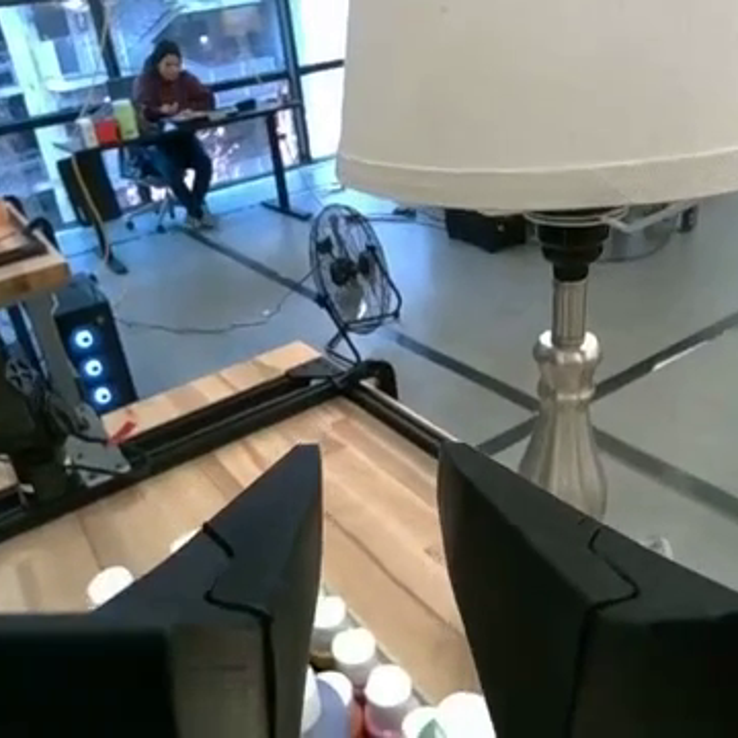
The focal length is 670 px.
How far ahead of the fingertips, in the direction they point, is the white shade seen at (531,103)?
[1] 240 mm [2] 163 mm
[2]
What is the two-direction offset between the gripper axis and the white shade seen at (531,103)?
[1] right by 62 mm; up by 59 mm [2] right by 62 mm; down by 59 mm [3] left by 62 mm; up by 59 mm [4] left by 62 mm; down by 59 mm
[1]
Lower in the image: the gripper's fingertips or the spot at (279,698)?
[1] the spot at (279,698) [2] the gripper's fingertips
[1]
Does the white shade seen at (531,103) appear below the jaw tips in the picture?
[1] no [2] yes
[1]
